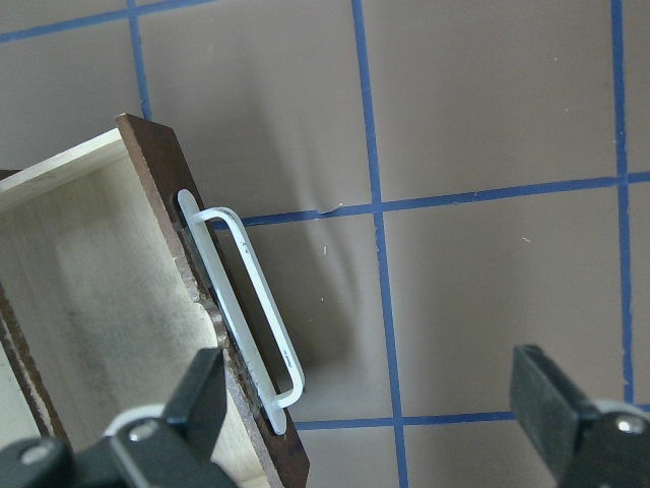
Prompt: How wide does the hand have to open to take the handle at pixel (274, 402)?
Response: 3.7 cm

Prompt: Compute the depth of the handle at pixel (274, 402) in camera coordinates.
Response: 36.5 cm

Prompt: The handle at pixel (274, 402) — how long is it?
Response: 16.0 cm

